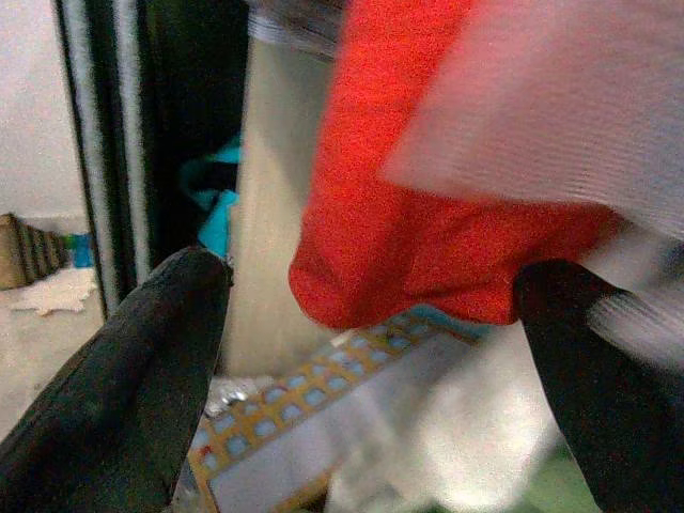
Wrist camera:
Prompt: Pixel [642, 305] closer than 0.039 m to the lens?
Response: no

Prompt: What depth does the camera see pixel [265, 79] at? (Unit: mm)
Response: 406 mm

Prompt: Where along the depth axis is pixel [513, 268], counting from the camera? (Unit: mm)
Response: 98 mm

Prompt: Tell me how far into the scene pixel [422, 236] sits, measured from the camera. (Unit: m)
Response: 0.087 m

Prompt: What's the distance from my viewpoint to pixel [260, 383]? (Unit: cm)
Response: 64.7 cm

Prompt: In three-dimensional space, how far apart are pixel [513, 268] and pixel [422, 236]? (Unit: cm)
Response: 2.6 cm

